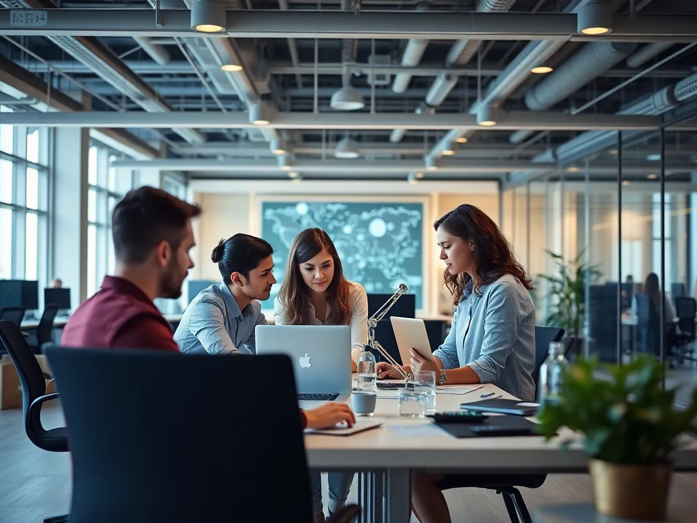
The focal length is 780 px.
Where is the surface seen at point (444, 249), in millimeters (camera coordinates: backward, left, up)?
(-3318, -407, 52)

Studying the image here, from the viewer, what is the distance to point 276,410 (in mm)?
1384

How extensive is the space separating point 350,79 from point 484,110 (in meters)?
2.04

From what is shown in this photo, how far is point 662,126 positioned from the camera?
817 cm

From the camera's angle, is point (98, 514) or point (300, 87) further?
point (300, 87)

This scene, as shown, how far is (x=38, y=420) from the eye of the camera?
10.8ft

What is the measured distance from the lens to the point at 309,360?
2.69m

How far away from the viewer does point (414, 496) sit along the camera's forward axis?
2582 mm

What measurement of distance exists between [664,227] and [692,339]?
1376 mm

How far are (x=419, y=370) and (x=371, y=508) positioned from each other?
0.53 meters

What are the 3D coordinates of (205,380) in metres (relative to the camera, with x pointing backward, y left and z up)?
(-1.37, 0.25, -0.21)

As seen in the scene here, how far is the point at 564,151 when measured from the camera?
37.9ft

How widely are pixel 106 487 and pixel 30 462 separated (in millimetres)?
3986

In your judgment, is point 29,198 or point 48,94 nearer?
point 48,94

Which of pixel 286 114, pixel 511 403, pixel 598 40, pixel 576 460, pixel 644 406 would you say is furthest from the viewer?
pixel 286 114

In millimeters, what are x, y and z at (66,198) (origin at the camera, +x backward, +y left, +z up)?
(-10777, 3910, 868)

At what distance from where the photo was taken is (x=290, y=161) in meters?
12.1

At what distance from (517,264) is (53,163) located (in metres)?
8.90

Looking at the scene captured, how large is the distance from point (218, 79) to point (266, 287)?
5.10 m

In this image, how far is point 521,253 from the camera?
14.7m

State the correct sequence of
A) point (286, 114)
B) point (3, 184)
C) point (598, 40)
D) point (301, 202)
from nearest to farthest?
point (598, 40) → point (286, 114) → point (3, 184) → point (301, 202)

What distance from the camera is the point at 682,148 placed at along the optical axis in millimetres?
7911

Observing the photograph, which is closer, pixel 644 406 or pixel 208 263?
pixel 644 406
